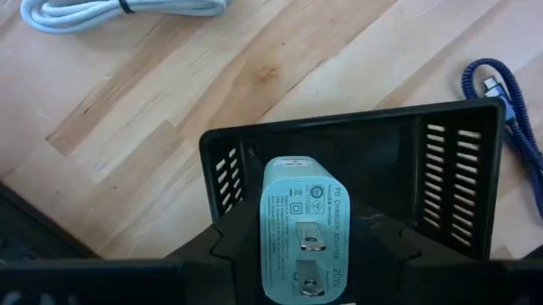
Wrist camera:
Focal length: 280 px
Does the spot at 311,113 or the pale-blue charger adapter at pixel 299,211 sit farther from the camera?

The spot at 311,113.

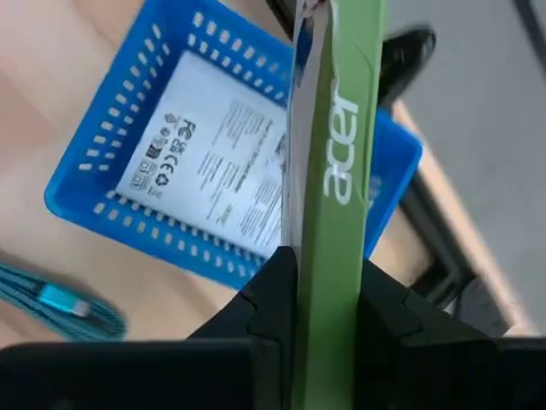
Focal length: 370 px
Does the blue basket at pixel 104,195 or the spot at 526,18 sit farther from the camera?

The spot at 526,18.

